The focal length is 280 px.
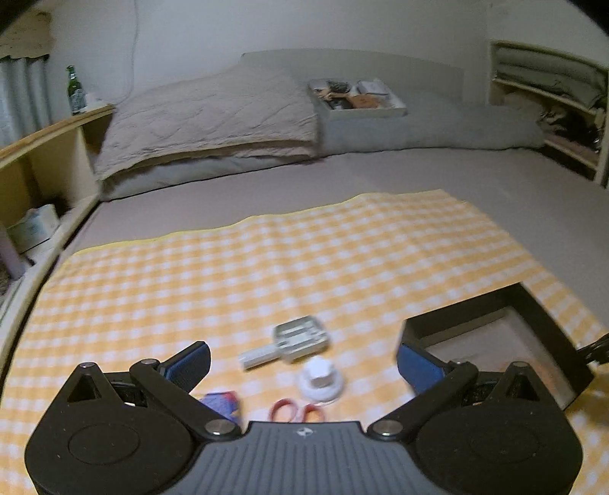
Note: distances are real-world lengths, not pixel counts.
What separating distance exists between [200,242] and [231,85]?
2.187 feet

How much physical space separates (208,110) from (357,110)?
547 millimetres

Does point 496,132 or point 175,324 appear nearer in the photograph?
point 175,324

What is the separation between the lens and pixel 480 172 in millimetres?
866

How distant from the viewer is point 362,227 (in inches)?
23.04

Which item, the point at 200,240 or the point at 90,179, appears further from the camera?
the point at 90,179

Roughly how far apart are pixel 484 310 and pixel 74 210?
3.697 ft

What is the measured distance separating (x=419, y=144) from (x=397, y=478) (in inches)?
49.33

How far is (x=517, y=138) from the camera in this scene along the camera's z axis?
105.6cm

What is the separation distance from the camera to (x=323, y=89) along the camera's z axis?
3.271 feet

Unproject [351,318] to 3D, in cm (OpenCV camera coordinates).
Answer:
(6.6, 6.2, 40.4)

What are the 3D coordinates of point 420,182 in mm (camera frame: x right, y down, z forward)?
(351, -284, 784)

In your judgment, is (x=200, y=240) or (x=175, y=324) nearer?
(x=175, y=324)

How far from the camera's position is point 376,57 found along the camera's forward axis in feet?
3.748

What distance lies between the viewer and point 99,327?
37.7cm

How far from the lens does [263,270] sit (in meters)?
0.503

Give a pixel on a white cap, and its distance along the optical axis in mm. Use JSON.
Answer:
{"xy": [321, 377], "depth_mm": 294}

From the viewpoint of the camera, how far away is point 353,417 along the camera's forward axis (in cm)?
28.9
